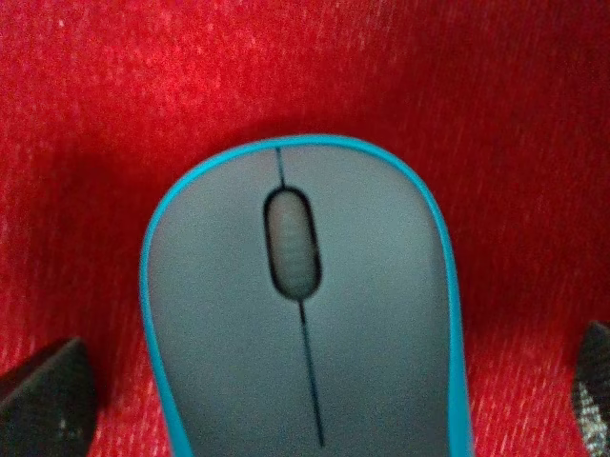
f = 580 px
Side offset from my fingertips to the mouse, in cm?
Roughly 0.5 centimetres to the left.

